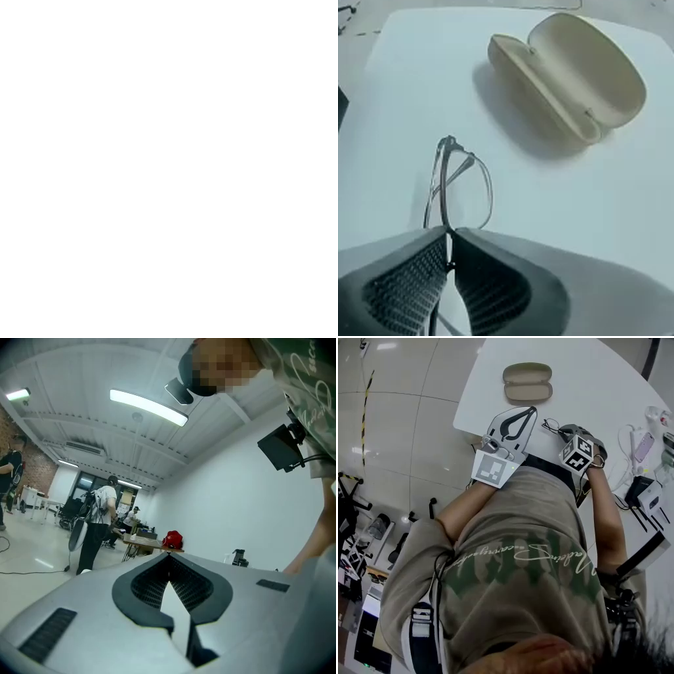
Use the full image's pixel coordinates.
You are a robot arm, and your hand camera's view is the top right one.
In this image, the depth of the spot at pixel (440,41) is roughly 247 mm.
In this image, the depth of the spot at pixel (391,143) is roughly 187 mm.
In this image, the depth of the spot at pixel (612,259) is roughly 196 mm.
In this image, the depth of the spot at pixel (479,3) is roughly 1509 mm.
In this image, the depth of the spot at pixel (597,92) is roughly 243 mm.
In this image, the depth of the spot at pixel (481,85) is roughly 231 mm.
